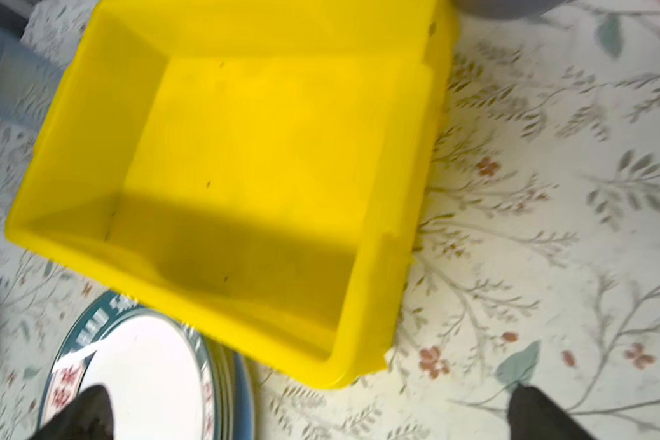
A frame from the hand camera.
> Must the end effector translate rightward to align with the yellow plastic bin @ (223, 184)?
no
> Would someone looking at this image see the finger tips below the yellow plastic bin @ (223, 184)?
yes
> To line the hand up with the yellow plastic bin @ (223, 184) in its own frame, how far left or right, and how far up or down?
0.081 metres left; 0.109 metres down
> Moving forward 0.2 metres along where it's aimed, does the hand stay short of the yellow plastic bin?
yes
